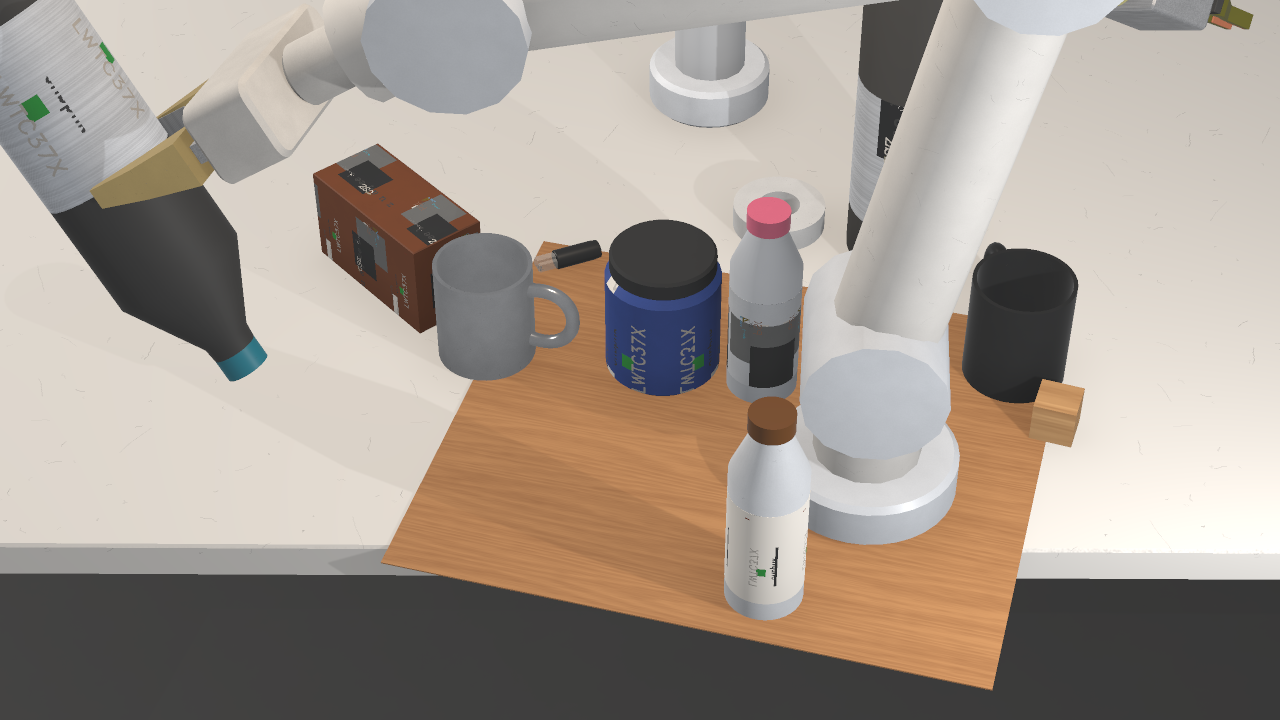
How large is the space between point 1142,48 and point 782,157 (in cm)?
35.4

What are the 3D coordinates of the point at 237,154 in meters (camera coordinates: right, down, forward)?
(-0.234, -0.120, 1.329)

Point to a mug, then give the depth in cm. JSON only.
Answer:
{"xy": [1015, 338], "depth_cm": 157.8}

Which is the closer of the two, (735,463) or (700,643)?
(735,463)

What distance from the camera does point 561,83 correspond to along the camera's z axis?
1921mm

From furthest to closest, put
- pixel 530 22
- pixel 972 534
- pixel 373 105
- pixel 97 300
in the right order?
pixel 373 105 > pixel 97 300 > pixel 972 534 > pixel 530 22

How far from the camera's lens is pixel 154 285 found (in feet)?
4.650

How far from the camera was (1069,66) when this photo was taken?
193.9 cm

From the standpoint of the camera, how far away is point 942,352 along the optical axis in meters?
1.442

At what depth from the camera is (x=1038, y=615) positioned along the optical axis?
2.695m

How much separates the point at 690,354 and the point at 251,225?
39.5 centimetres

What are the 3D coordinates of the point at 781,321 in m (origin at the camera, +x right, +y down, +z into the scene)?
(0.097, -0.026, 1.569)

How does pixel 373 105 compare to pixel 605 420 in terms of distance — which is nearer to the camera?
pixel 605 420

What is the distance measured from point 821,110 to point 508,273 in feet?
1.218

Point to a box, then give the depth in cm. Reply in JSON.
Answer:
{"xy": [387, 229], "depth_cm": 164.7}

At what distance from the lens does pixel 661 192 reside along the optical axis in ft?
5.924

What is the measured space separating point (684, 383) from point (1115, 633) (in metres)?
1.224

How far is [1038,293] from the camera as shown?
1635 millimetres

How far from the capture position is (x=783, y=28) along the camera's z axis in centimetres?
198.4
